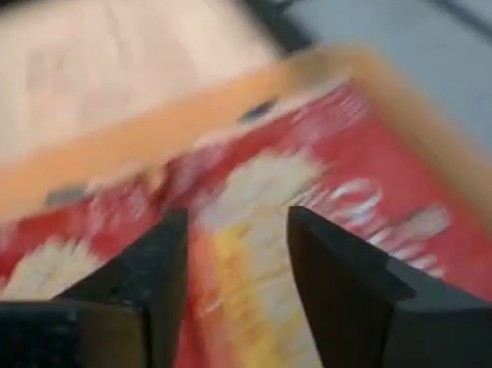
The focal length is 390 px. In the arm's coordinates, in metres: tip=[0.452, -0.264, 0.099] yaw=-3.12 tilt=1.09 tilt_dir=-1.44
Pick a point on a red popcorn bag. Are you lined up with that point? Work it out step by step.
Red popcorn bag: pixel (263, 195)
Spot straight below the gripper: (249, 272)
Offset right in the image ≈ 0.009 m
Offset up in the image ≈ 0.031 m
Image right, in the arm's axes = (cos(yaw), sin(yaw)) = (cos(-3.12), sin(-3.12)) = (-1.000, -0.022)
Image up, in the arm's axes = (-sin(yaw), cos(yaw)) = (0.022, -1.000)
Move = offset right · image right + offset up · image up = 0.009 · (-1.000, -0.022) + 0.031 · (0.022, -1.000) = (-0.008, -0.031) m
Target = tip + move = (0.452, -0.264) + (-0.008, -0.031) = (0.444, -0.295) m
Length of the move = √((-0.008)² + (-0.031)²) = 0.032 m
Lined up (within 0.02 m)? 0.032 ≥ 0.02, so no
